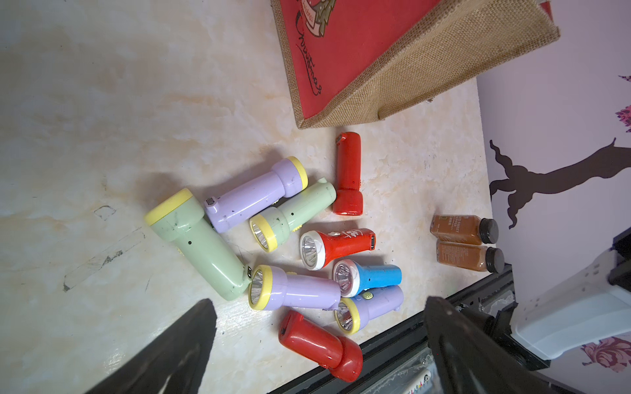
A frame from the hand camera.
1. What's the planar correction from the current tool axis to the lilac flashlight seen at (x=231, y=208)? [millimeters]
Go 94 mm to the left and 37 mm down.
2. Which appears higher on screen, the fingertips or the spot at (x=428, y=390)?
In the image, the fingertips appear higher than the spot at (x=428, y=390).
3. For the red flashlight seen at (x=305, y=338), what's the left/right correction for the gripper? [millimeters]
Maybe 15 mm to the left.
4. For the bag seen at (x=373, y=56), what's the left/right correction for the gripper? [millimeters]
Maybe 52 mm to the right.
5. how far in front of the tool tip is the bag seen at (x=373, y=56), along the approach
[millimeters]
176 mm in the pointing direction.
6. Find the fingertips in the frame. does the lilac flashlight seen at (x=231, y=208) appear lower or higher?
In the frame, the lilac flashlight seen at (x=231, y=208) appears higher than the fingertips.
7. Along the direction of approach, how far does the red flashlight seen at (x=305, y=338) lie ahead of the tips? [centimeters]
10.3 cm along the approach axis.
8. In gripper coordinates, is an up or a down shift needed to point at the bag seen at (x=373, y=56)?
To aim directly at the bag seen at (x=373, y=56), the end effector must shift, in its own frame, up.
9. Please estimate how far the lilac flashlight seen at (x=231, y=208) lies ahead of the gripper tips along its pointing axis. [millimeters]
143 mm or so.
